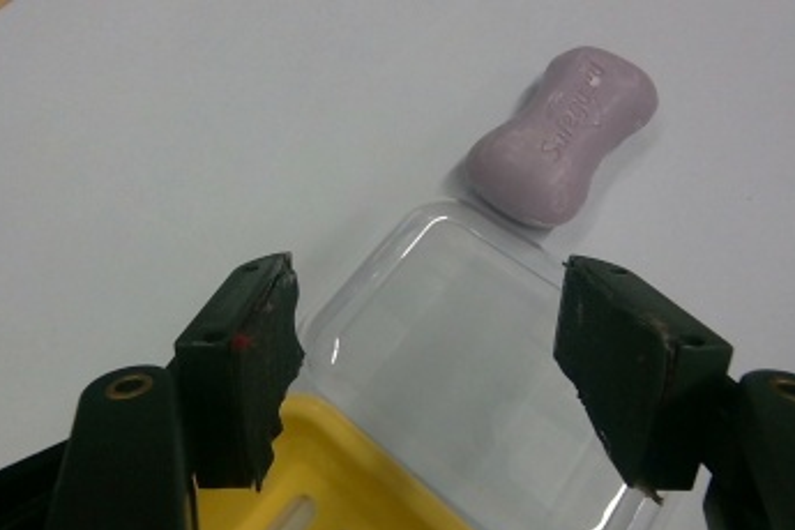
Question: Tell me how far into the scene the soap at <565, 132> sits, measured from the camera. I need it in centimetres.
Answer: 19.9 cm

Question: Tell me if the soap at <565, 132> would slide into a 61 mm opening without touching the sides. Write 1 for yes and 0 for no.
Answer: 1

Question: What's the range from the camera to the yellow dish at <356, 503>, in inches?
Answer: 6.5 in

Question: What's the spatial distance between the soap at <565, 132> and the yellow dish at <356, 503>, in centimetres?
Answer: 15.9 cm

